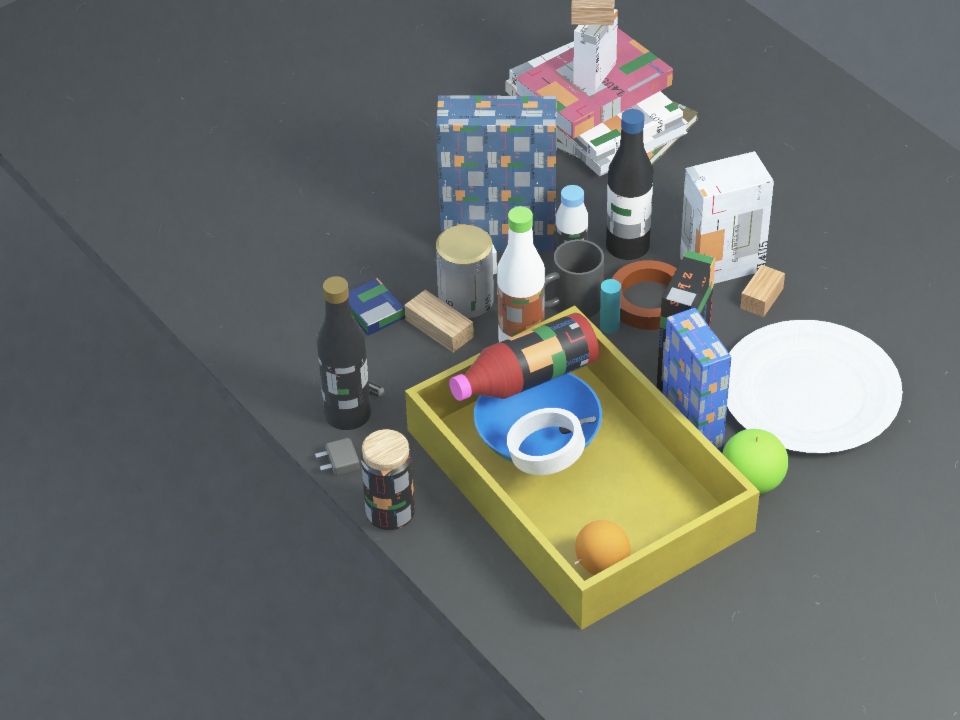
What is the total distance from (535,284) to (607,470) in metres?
0.254

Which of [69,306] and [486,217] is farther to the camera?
[69,306]

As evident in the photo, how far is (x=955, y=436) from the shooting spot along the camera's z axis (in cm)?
279.7

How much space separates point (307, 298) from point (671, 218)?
20.47 inches

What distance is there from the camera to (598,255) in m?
2.930

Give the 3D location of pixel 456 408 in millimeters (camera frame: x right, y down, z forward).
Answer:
(-30, 62, 2836)

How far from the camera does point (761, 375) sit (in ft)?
9.414

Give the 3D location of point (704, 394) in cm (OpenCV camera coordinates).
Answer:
(27.2, 4.2, 268.6)

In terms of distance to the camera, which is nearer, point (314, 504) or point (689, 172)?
point (689, 172)

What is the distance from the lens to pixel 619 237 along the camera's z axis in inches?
118.11

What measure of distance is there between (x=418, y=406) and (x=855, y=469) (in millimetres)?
550

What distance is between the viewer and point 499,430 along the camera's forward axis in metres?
2.802

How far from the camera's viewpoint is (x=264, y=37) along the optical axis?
3.373m

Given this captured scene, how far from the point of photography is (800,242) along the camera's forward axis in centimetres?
304.3

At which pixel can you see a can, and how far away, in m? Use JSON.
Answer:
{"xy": [465, 269], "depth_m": 2.883}

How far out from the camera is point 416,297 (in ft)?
9.662

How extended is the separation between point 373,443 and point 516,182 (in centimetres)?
48.8

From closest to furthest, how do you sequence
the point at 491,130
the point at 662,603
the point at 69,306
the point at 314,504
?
the point at 662,603 → the point at 491,130 → the point at 314,504 → the point at 69,306
